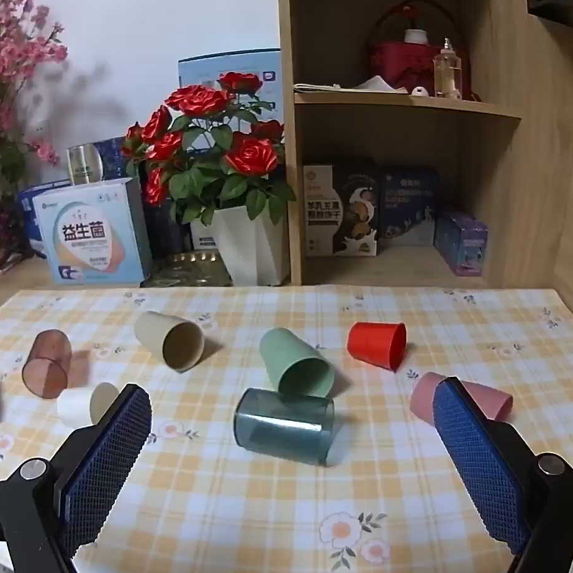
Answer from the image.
If a robot asked for the item further left, in the camera's view, chose wrongly, which did it take, the smoky teal cup seen at (284,425) or the red cup seen at (377,344)?
(A) the smoky teal cup
(B) the red cup
(B)

Making a two-panel strip of the smoky teal cup seen at (284,425) and the red cup seen at (377,344) arranged as they are in the photo, which panel goes on the left, the red cup seen at (377,344) or the smoky teal cup seen at (284,425)?
(A) the red cup
(B) the smoky teal cup
(B)

